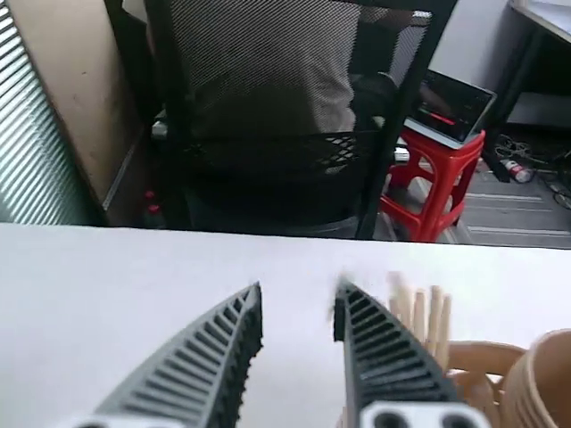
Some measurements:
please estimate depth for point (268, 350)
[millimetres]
389 millimetres.
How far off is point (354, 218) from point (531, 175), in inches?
47.9 inches.
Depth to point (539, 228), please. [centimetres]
151.3 centimetres.
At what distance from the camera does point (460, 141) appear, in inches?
48.1 inches.
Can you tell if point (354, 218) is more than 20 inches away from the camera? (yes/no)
Yes.
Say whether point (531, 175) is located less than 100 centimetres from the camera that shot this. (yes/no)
No.
